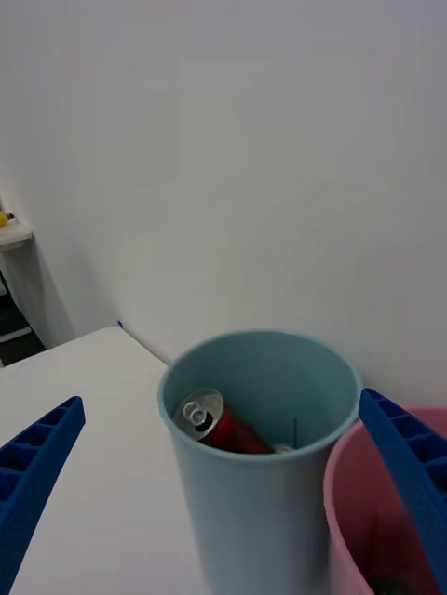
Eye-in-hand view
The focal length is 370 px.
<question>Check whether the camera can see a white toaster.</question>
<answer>no</answer>
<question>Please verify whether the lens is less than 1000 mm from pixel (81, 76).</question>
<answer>yes</answer>
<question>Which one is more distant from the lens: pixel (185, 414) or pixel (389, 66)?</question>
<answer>pixel (185, 414)</answer>
